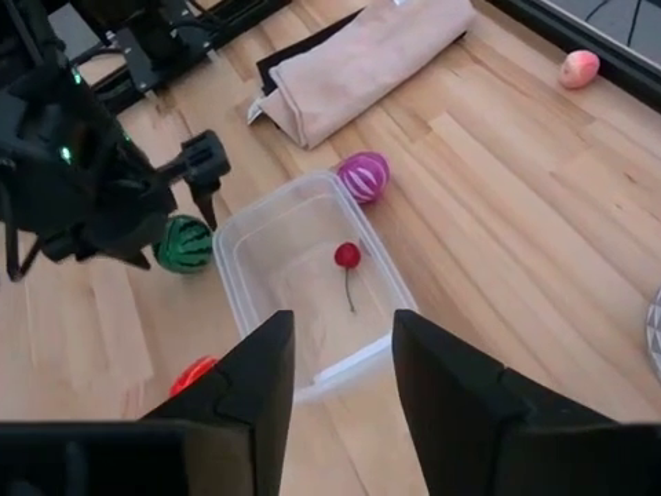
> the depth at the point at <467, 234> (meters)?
0.407 m
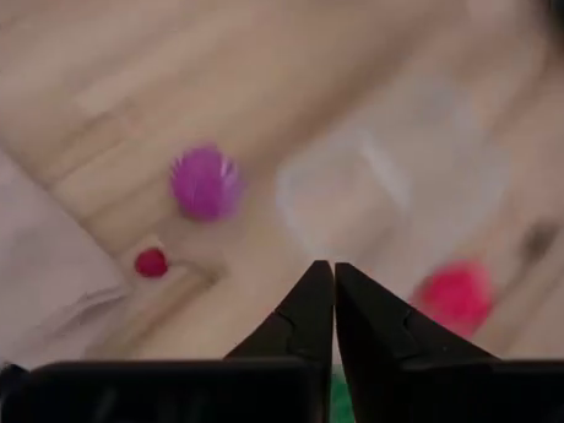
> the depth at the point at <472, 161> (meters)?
0.407 m
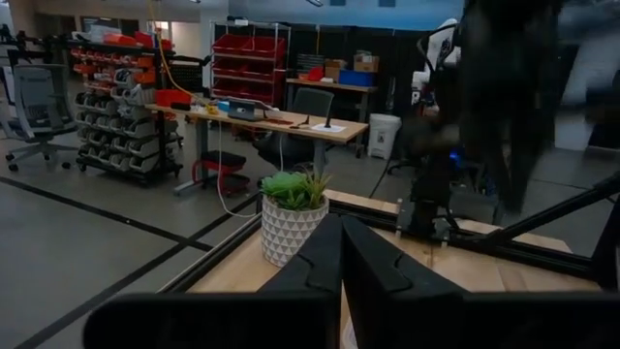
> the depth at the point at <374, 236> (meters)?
0.087 m
